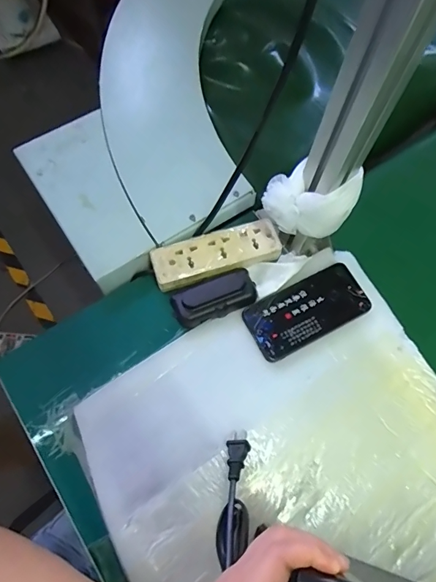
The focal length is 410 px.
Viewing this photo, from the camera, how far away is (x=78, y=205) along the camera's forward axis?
0.533 meters

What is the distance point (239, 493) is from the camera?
442 mm

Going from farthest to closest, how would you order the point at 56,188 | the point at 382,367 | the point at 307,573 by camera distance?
1. the point at 56,188
2. the point at 382,367
3. the point at 307,573

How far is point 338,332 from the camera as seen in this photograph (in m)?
0.508

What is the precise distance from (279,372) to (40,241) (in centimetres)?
125.5

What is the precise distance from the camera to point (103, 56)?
0.644m

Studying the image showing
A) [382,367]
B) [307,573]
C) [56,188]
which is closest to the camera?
[307,573]

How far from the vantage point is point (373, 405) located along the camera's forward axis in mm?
486

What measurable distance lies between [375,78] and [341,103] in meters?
0.041

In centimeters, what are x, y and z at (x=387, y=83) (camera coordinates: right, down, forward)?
(12.7, -15.4, 30.6)

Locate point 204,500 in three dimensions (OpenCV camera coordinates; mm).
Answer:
(-15, 229, 440)

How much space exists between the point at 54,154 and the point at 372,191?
0.530 meters

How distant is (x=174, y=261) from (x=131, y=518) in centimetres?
29.9

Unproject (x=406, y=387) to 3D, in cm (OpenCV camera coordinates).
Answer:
(22.9, 11.7, 49.3)

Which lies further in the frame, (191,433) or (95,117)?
(95,117)

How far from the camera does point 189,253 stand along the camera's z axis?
0.524 metres

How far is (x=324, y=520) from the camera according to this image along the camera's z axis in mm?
440

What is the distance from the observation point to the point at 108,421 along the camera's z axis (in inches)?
18.48

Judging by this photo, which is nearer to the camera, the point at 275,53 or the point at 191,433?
the point at 191,433

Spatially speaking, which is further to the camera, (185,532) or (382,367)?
(382,367)

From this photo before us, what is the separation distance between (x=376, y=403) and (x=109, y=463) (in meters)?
0.320

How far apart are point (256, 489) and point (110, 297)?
29.6cm

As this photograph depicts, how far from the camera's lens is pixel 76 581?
0.309m
